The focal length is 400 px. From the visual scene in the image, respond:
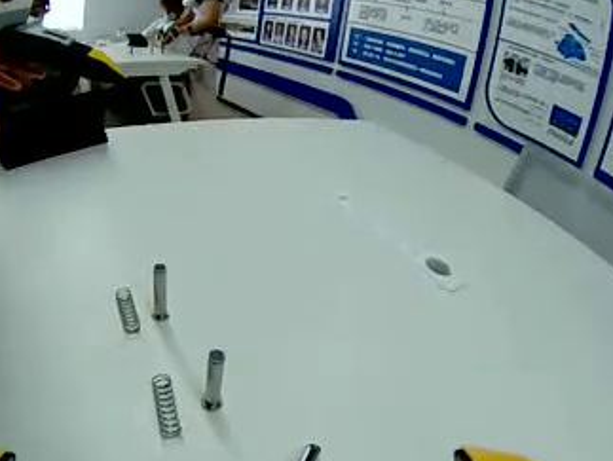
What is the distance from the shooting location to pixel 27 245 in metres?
0.396

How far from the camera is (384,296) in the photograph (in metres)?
0.459

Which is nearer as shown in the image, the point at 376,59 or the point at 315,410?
the point at 315,410

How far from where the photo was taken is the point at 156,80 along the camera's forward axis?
2.283 m

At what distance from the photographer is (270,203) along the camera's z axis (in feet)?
2.002

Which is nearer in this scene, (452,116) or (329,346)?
(329,346)

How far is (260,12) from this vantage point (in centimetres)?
354.8

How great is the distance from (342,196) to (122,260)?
39.5 cm

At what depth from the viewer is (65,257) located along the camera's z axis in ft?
1.300

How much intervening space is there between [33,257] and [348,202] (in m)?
0.488

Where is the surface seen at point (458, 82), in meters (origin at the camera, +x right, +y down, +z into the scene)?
(0.942, -0.895, 2.194)

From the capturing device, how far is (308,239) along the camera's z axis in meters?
0.538

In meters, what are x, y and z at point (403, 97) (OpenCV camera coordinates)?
(0.672, -0.892, 2.551)

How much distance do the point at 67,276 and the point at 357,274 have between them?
0.338m

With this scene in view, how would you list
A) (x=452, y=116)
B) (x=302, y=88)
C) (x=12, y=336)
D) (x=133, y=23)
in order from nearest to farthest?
(x=12, y=336), (x=452, y=116), (x=302, y=88), (x=133, y=23)

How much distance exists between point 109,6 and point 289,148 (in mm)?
4349

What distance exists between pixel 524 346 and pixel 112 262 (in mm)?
502

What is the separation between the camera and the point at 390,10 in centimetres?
243.5

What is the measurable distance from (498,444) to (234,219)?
428 millimetres

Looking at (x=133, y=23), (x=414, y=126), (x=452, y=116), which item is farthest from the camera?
(x=133, y=23)

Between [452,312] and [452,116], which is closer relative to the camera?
[452,312]

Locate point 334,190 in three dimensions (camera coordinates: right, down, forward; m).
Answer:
(0.051, -0.071, 0.710)

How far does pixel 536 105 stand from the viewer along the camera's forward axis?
183.5cm
